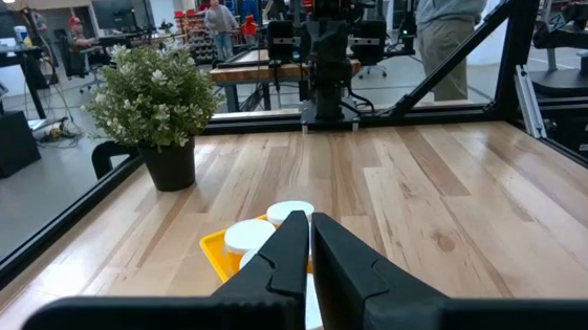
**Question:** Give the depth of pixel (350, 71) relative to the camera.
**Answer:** That's 69.8 centimeters.

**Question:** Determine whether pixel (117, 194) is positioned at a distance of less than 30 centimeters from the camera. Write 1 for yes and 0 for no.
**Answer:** 0

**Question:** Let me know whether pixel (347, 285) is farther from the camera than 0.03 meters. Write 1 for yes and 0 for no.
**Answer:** 1

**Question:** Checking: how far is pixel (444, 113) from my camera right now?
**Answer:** It's roughly 72.0 centimeters from the lens.

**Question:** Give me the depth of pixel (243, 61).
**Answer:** Depth: 191.3 centimeters.

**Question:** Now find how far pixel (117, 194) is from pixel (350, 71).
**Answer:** About 49.1 centimeters apart.

